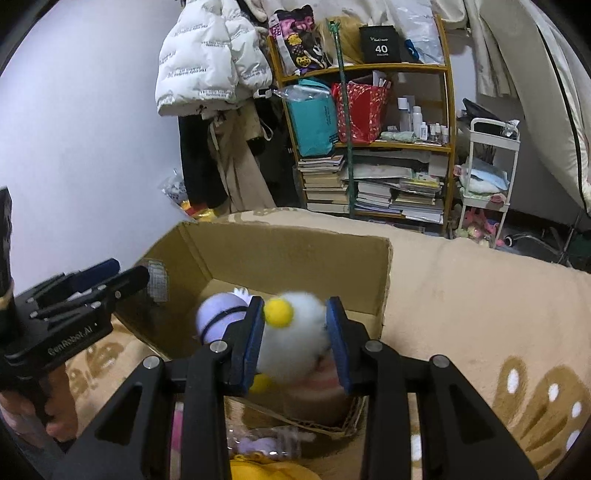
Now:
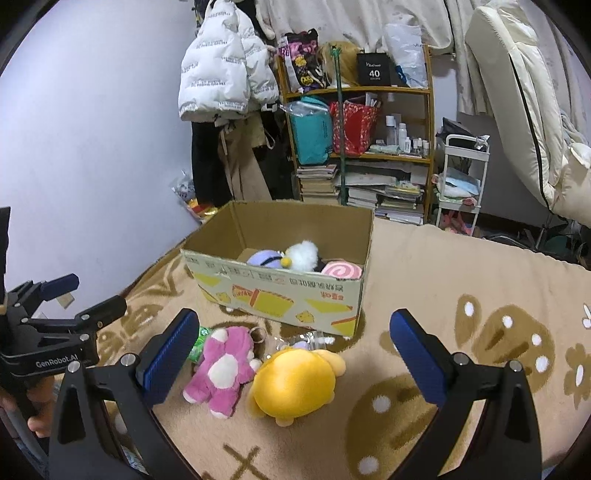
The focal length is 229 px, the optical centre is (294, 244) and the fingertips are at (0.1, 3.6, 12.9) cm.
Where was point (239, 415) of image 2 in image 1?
out of view
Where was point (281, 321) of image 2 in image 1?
[245, 400]
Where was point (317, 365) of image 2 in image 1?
out of view
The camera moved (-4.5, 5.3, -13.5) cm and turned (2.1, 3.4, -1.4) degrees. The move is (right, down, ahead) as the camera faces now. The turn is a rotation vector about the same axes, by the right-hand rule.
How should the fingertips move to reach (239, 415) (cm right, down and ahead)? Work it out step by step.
In image 1: out of view, so can't triangulate
Depth by eye ≈ 20.7 cm
Right of the camera ≈ -6.4 cm
Down from the camera ≈ 20.0 cm
From the fingertips = (right, down, depth) − fingertips = (-6.4, 20.0, 20.7) − (0.1, 3.6, 12.9) = (-6.5, 16.4, 7.8) cm
Is that point where the fingertips would close? no
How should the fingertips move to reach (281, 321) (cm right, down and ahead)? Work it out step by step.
In image 1: (245, 400)
Lens distortion: too large to triangulate
Depth by eye ≈ 30.7 cm
Right of the camera ≈ -1.8 cm
Down from the camera ≈ 10.8 cm
From the fingertips = (right, down, depth) − fingertips = (-1.8, 10.8, 30.7) − (0.1, 3.6, 12.9) = (-1.9, 7.2, 17.8) cm
Is that point where the fingertips would close? no
